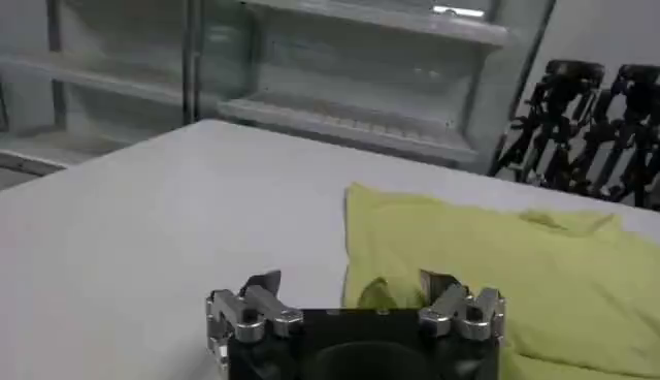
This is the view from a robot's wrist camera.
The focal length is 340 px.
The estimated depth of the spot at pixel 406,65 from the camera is 139 cm.
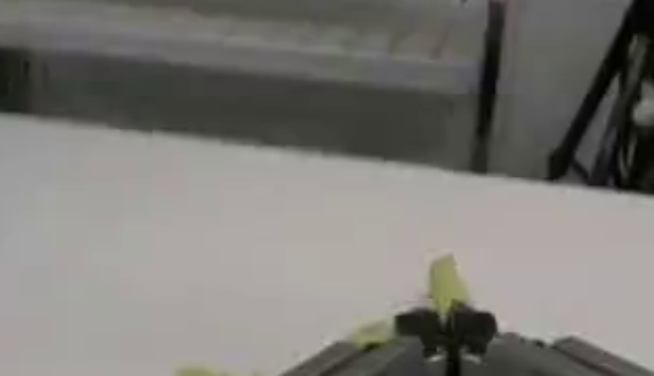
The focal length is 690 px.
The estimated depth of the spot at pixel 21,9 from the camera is 102 cm.
